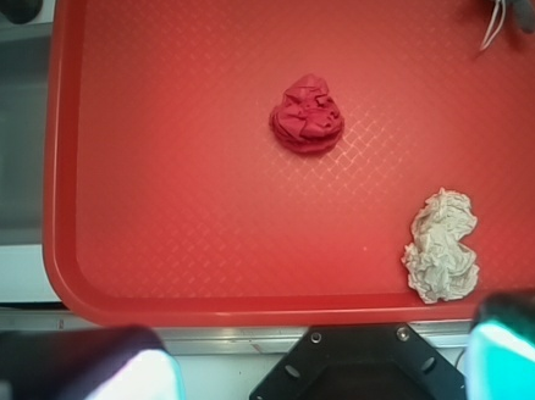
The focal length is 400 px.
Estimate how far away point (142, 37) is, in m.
0.305
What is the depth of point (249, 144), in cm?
30.0
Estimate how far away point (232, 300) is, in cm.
29.1
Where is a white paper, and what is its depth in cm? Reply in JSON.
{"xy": [444, 245], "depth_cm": 27.0}
